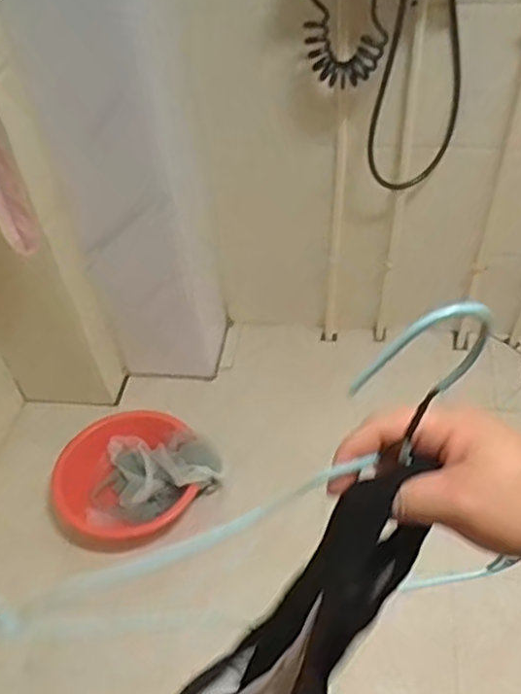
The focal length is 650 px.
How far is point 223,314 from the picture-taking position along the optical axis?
1864 mm

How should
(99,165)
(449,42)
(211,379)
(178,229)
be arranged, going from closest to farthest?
(449,42)
(99,165)
(178,229)
(211,379)

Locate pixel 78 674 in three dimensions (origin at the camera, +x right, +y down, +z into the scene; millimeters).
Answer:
(-380, 679, 1286)

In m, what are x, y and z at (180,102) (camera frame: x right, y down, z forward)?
(-0.176, -0.534, 1.495)

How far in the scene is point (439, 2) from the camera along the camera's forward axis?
1.322 metres

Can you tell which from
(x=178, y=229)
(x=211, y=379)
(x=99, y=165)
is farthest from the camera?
(x=211, y=379)

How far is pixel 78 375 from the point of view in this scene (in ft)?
5.823

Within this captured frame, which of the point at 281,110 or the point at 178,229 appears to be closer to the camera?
the point at 281,110

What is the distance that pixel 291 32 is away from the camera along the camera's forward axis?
4.499ft

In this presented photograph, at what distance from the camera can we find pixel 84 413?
5.972 feet

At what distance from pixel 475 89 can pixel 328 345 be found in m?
0.780

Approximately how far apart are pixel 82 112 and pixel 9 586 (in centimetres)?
104.7

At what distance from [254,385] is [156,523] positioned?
583 millimetres

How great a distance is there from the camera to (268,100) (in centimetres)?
150.8

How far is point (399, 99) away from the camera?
1.466m

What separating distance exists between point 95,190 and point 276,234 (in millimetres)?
472

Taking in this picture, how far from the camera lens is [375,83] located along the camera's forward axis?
4.503 ft

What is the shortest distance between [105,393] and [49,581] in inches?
21.99

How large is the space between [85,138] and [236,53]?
1.233ft

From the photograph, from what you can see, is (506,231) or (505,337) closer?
(506,231)

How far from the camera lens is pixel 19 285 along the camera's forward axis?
5.315 feet

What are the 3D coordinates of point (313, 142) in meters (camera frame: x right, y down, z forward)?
(0.125, -0.475, 1.574)

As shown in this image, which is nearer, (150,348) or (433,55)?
(433,55)
